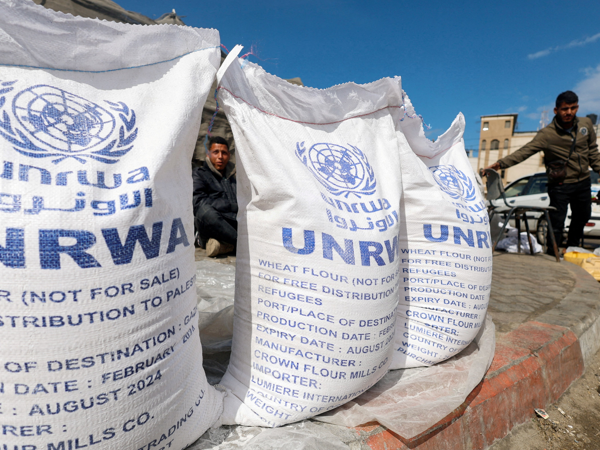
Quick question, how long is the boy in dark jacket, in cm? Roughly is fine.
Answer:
86 centimeters
